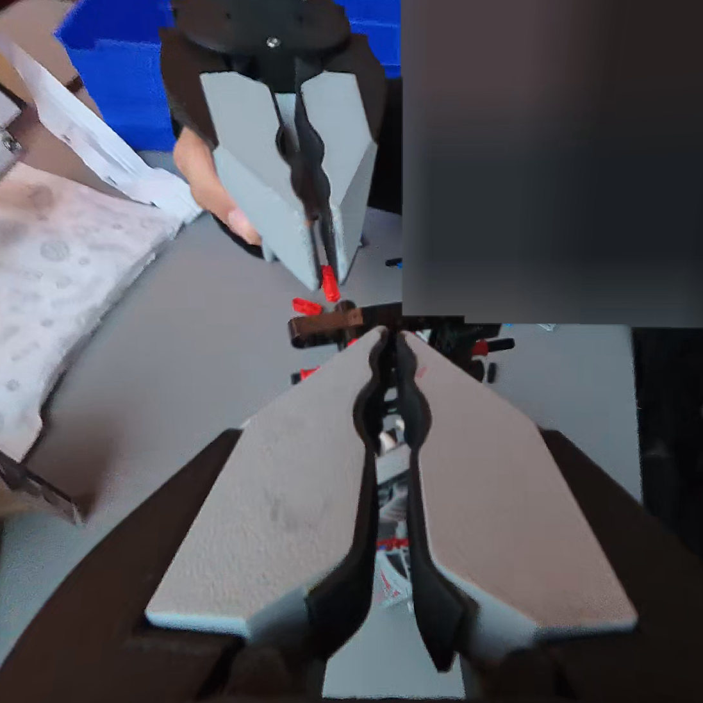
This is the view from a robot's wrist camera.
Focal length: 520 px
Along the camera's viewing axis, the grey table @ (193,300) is 41.6 cm out.
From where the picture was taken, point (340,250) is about 18.2 cm away.
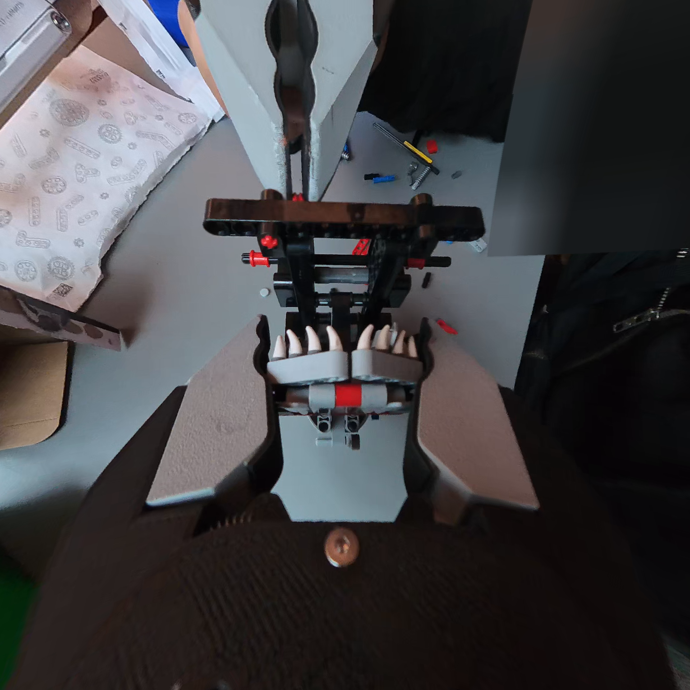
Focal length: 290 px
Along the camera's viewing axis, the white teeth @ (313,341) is 10.0 cm out.
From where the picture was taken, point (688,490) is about 17.2 cm away.
